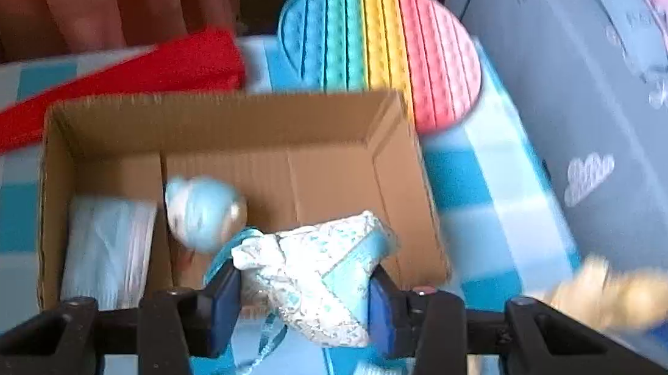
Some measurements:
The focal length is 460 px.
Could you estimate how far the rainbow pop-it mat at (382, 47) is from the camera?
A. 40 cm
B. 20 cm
A
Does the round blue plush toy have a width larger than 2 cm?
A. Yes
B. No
A
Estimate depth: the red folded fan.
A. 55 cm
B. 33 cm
B
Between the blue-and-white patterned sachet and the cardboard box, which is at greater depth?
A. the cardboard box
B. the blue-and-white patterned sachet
A
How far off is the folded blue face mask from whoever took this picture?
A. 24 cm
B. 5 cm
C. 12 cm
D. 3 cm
A
